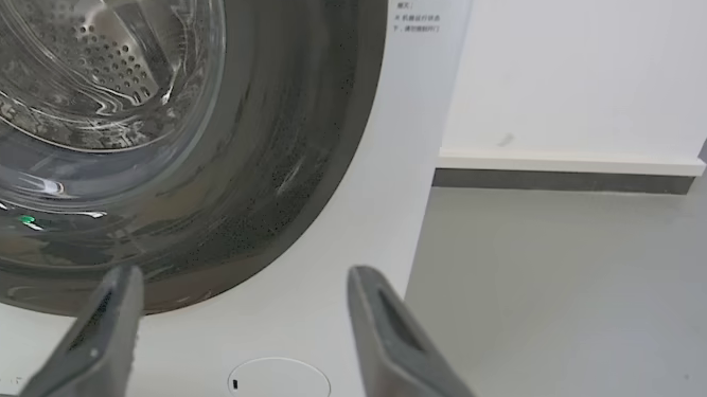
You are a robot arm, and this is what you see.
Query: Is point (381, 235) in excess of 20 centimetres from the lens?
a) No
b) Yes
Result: b) Yes
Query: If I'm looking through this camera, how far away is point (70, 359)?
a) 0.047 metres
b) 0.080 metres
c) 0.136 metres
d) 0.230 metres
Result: b) 0.080 metres
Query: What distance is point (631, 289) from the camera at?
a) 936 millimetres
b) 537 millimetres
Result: a) 936 millimetres
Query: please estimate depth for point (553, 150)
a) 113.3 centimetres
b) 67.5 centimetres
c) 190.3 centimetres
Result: a) 113.3 centimetres
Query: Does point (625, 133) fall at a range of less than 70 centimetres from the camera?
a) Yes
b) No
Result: b) No
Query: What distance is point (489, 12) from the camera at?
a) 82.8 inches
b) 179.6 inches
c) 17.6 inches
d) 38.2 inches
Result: d) 38.2 inches
